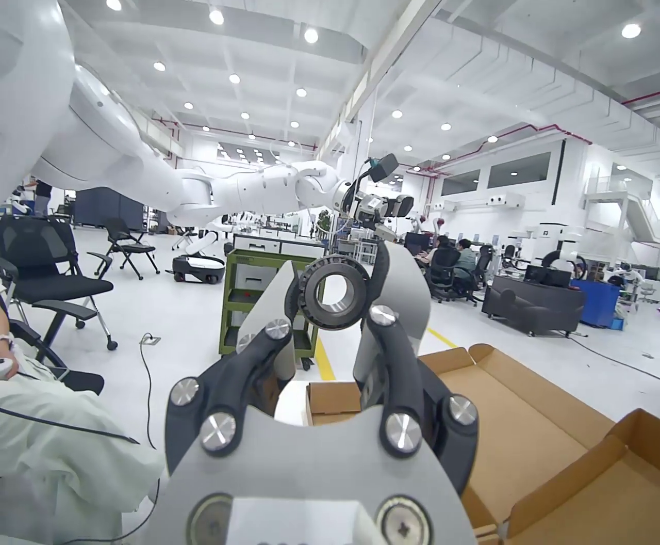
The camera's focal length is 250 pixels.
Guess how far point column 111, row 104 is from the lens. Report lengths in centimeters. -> 28.2 cm
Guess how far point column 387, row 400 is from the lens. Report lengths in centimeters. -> 6.4 cm
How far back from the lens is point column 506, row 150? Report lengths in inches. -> 230.0 in
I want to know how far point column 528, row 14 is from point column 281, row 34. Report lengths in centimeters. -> 306.4 cm
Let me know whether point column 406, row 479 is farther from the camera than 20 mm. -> yes
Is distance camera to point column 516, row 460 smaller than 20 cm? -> no
